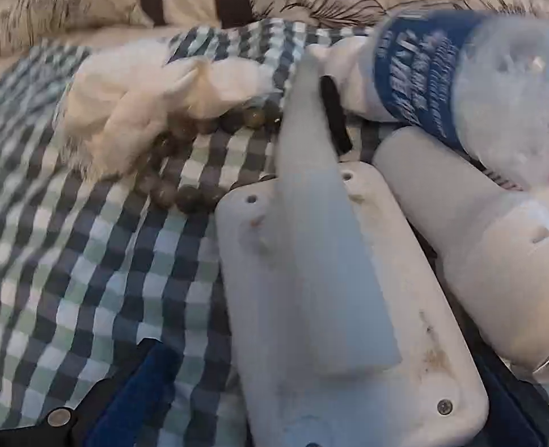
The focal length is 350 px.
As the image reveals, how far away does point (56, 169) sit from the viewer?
0.522 ft

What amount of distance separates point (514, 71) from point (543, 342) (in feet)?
0.27

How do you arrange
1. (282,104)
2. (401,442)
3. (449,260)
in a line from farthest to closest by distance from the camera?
(282,104), (449,260), (401,442)

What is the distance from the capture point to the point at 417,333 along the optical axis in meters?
0.08

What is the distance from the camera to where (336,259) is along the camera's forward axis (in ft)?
0.30

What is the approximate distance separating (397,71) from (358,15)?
178 millimetres

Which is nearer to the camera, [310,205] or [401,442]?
[401,442]

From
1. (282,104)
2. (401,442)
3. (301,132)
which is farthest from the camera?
(282,104)

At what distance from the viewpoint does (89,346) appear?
0.333 ft

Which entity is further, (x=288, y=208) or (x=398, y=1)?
(x=398, y=1)

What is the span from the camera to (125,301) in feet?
0.38

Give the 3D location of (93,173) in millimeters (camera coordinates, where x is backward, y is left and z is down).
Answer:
(-152, 88, -25)

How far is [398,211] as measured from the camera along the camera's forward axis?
0.11 meters

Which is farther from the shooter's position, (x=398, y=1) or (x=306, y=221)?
(x=398, y=1)

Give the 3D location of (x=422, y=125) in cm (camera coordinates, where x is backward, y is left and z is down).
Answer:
(-12.1, -5.5, -3.8)

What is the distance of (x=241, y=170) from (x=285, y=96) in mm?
56

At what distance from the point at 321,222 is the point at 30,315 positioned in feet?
0.38

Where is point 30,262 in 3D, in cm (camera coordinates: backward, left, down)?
(-12.6, 10.8, 1.5)

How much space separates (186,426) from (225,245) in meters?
0.06

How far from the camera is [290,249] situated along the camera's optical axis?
0.322 feet

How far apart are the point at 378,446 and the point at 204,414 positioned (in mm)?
48

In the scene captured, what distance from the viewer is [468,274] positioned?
81 millimetres

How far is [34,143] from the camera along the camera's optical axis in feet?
0.54
